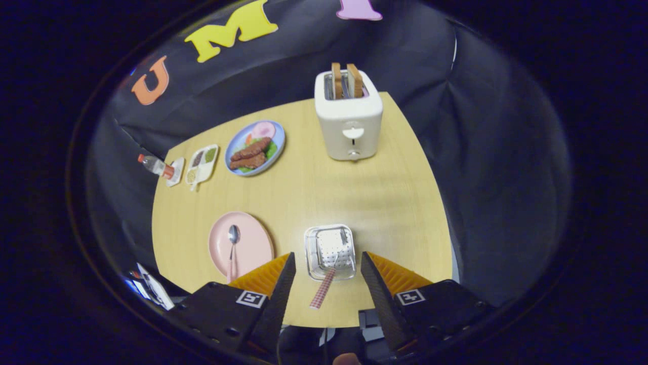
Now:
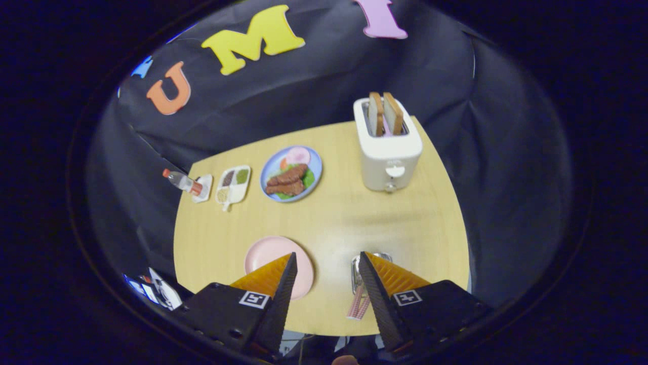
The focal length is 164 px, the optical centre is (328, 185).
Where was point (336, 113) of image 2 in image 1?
[304, 91]
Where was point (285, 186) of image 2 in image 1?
[247, 160]
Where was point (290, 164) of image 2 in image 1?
[255, 139]
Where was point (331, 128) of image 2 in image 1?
[298, 104]
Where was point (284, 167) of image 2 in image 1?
[249, 142]
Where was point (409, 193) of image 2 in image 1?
[377, 165]
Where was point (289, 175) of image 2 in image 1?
[252, 148]
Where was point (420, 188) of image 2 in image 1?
[390, 159]
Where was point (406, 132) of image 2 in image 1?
[366, 95]
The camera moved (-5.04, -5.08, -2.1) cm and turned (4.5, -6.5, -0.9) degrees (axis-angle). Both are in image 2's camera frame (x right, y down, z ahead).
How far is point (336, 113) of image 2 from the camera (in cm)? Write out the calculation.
Match in image 1: (304, 91)
Lens distortion: too large to triangulate
Depth ≈ 62.7 cm
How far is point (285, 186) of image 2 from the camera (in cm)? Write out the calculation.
Match in image 1: (247, 160)
Lens distortion: too large to triangulate
Depth ≈ 44.3 cm
